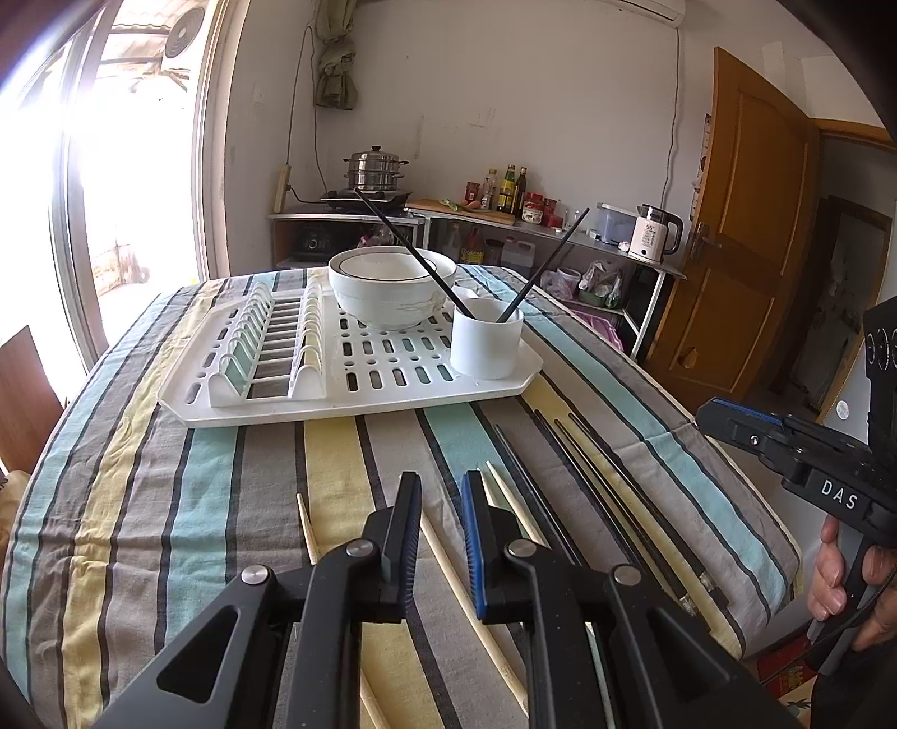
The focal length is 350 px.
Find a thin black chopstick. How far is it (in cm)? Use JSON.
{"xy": [459, 304], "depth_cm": 32.5}
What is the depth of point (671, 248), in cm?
111.1
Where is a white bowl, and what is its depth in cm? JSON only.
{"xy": [371, 294], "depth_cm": 34.4}
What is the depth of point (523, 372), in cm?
34.6
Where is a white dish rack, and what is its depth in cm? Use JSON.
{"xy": [285, 355], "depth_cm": 33.9}
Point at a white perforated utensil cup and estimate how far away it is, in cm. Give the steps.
Pixel: (484, 345)
Edge pixels: (451, 335), (520, 341)
Apparent size = sqrt((520 - 451)^2 + (341 - 335)^2) = 69 px
Actual size ≈ 6.6 cm
Depth = focal length * actual size / apparent size = 350 * 6.6 / 69 = 33.5 cm
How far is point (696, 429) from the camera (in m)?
0.328
